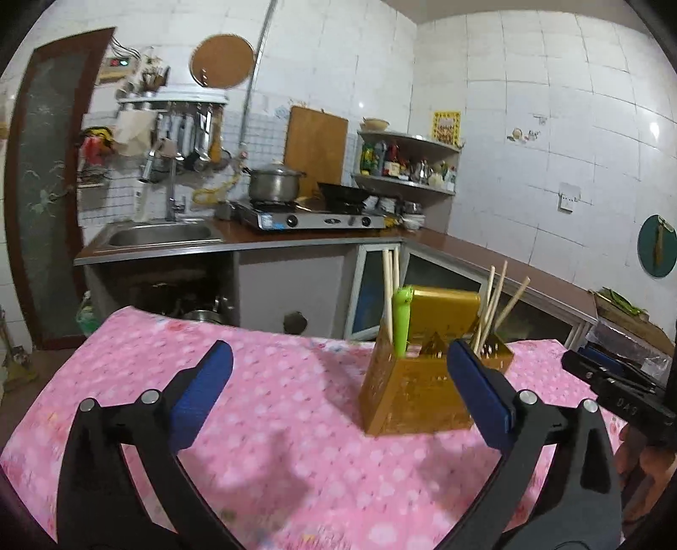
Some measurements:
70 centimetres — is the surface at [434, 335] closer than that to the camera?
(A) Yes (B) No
(A) Yes
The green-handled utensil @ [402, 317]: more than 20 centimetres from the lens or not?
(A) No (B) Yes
(B) Yes
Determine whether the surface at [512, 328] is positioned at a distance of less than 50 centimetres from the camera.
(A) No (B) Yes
(A) No
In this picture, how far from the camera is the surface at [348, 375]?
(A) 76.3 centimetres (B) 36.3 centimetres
(B) 36.3 centimetres
